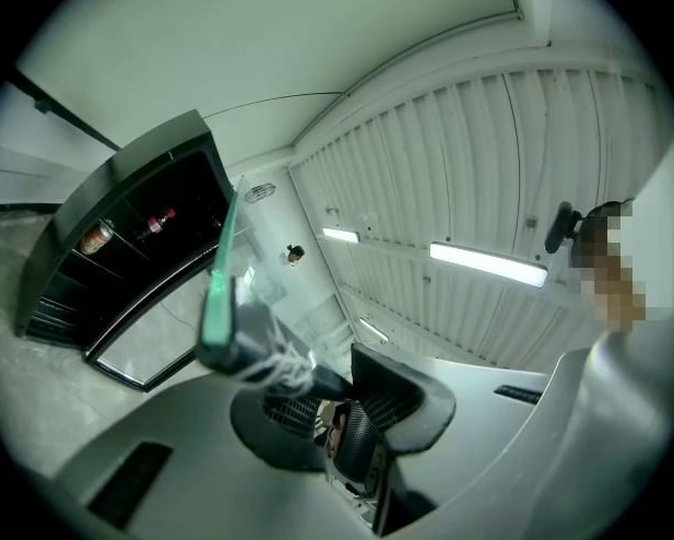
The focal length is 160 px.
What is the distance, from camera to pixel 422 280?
2.460 m

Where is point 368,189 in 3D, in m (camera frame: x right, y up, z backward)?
(0.479, 1.210, -2.317)

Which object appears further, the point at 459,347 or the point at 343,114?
the point at 459,347

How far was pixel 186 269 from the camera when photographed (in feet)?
1.473

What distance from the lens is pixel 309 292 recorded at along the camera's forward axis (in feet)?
15.705

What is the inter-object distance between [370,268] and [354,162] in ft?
6.838

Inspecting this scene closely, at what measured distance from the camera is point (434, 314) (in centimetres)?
260.7

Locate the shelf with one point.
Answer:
(127, 241)

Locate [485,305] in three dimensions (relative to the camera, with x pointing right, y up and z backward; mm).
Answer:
(1909, -466, -1691)

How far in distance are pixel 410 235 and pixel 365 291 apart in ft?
7.717

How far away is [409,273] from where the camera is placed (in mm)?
2624

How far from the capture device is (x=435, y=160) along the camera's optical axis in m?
1.341

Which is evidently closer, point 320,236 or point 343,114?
point 343,114

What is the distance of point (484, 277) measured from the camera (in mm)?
1556

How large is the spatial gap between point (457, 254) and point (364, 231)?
5.836ft

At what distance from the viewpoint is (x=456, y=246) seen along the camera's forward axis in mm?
1439

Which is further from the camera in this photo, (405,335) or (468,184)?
(405,335)

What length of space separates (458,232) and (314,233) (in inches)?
134.03
